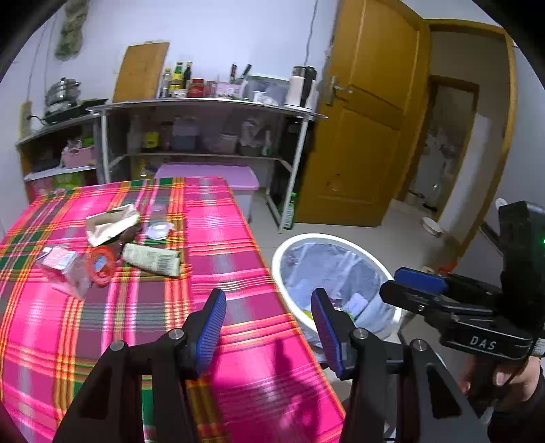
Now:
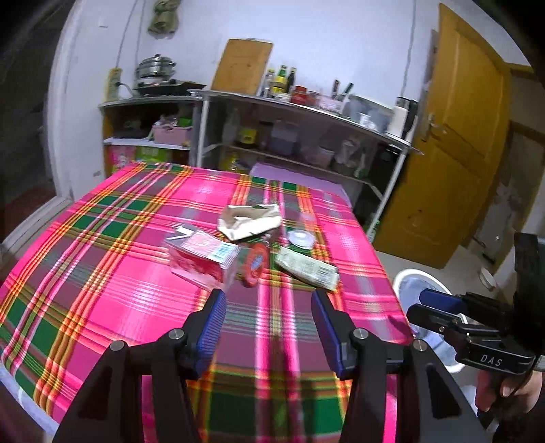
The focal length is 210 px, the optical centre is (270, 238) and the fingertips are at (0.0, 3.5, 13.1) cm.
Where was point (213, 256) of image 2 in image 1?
[59, 265]
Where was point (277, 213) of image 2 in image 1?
[134, 211]
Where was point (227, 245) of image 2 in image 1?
[70, 253]
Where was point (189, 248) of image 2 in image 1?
[47, 263]
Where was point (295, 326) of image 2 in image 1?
[135, 317]
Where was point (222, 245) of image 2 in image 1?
[67, 254]
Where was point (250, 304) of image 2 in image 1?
[100, 303]
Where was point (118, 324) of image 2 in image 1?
[22, 338]
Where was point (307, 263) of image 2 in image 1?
[149, 254]
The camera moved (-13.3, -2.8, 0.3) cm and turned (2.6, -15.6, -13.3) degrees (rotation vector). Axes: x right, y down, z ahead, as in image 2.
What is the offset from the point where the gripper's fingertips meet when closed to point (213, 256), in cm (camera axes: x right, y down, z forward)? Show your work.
Same point in image 1: (59, 265)
Lens distortion: too large to triangulate
Depth by eye ~ 19.1 cm
Right of the camera = (x - centre x) * depth / focal length = (213 - 270) * 19.1 / 210 = -5.2 cm
Down from the camera = (y - centre y) * depth / focal length = (256 - 238) * 19.1 / 210 = 1.6 cm
From the fingertips = (right, down, depth) - fingertips = (-5.2, 1.6, 19.1) - (0.0, 3.5, 13.1) = (-5.2, -1.9, 6.0) cm
Between the fingers? no
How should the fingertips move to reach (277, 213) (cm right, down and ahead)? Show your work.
Same point in image 1: (134, 211)
Lens distortion: too large to triangulate
Depth by eye ~ 32.7 cm
Right of the camera = (x - centre x) * depth / focal length = (277 - 270) * 32.7 / 210 = 1.1 cm
Down from the camera = (y - centre y) * depth / focal length = (213 - 238) * 32.7 / 210 = -3.9 cm
From the fingertips = (right, down, depth) - fingertips = (1.1, -3.9, 32.7) - (0.0, 3.5, 13.1) = (1.1, -7.4, 19.6) cm
Between the fingers? no
